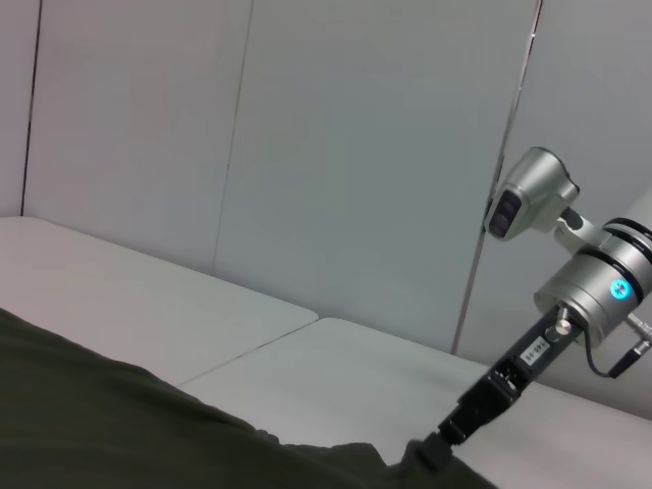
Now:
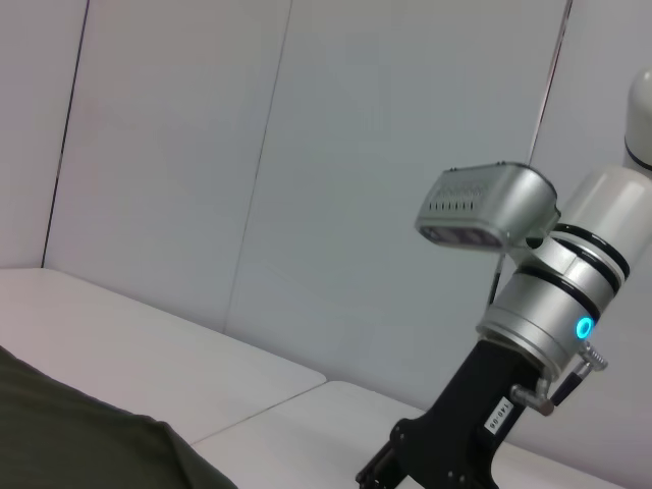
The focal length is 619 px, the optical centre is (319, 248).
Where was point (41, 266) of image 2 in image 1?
[20, 214]
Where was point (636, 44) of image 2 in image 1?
out of view
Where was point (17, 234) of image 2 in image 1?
out of view
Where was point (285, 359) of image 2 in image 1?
[277, 298]
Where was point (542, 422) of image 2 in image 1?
hidden
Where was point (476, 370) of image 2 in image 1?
moved
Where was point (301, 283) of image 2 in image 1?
[289, 221]
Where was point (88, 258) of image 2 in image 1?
[68, 203]
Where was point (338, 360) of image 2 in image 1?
[331, 297]
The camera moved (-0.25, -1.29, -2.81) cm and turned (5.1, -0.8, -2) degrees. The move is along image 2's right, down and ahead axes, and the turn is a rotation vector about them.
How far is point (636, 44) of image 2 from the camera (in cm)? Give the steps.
In image 1: out of view, so can't triangulate
Estimated depth ≈ 70.5 cm
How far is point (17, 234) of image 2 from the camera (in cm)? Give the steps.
In image 1: out of view, so can't triangulate
Estimated depth ≈ 103.7 cm
